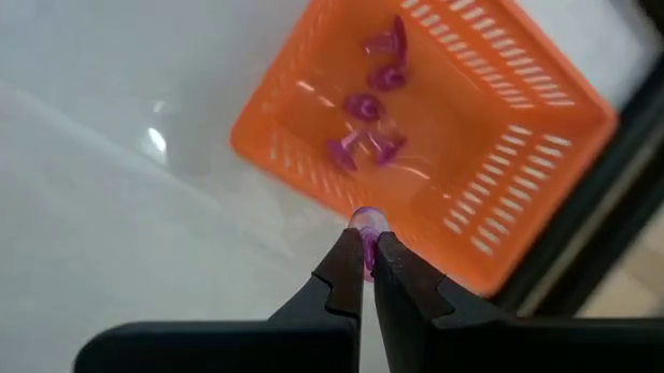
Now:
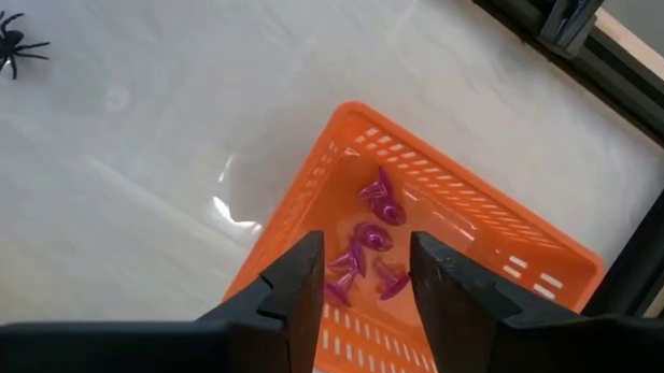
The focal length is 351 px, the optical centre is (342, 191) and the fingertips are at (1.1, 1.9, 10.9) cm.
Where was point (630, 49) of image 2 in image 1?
out of view
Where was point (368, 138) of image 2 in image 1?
out of view
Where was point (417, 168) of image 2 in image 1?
[448, 15]
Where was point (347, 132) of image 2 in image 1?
out of view
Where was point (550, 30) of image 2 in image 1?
out of view
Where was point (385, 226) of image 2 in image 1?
[381, 95]
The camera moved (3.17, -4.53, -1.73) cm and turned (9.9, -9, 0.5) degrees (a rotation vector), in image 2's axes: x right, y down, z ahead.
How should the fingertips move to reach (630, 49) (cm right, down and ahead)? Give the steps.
Same point in image 1: out of view, so can't triangulate
Depth by eye ≈ 20.1 cm
Right of the camera ≈ 16.7 cm
Down from the camera ≈ -8.2 cm
Offset = (right, down, depth) − fingertips = (16.7, -8.2, 20.1) − (1.1, 1.9, 10.9) = (15.6, -10.1, 9.2) cm
Between the fingers? no
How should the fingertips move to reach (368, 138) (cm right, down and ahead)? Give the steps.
Same point in image 1: out of view, so can't triangulate
Depth by eye ≈ 17.6 cm
Right of the camera = (x − centre x) × depth ÷ focal length = (368 − 342) × 17.6 ÷ 351 = 1.3 cm
Down from the camera = (y − centre y) × depth ÷ focal length = (138 − 191) × 17.6 ÷ 351 = -2.7 cm
Offset = (right, down, depth) − fingertips = (1.3, -2.7, 17.6) − (1.1, 1.9, 10.9) = (0.2, -4.6, 6.7) cm
Between the fingers? no
